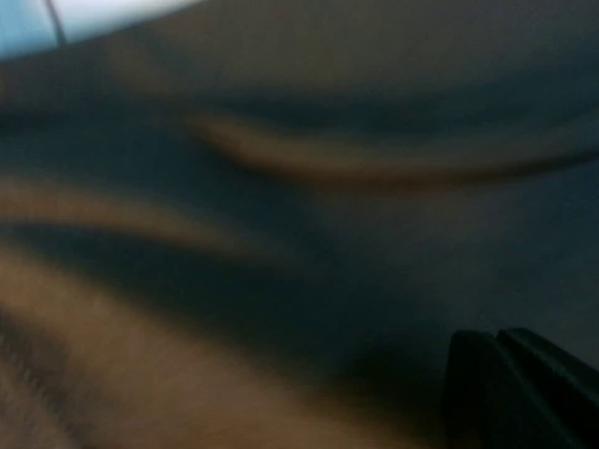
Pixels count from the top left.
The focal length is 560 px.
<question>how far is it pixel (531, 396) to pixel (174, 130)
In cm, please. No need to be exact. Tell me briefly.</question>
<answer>Looks like 12 centimetres.</answer>
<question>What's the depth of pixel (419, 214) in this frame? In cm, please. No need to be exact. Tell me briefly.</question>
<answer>Somewhere near 17 centimetres.</answer>
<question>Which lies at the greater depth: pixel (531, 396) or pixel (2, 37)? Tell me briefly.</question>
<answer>Looks like pixel (2, 37).</answer>
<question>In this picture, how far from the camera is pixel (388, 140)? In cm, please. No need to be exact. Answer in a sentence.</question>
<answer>Its depth is about 17 centimetres.</answer>
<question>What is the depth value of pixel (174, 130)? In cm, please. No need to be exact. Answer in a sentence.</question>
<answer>The camera is 16 centimetres from pixel (174, 130).</answer>
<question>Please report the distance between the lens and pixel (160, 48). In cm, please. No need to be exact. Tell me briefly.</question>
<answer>Somewhere near 16 centimetres.</answer>
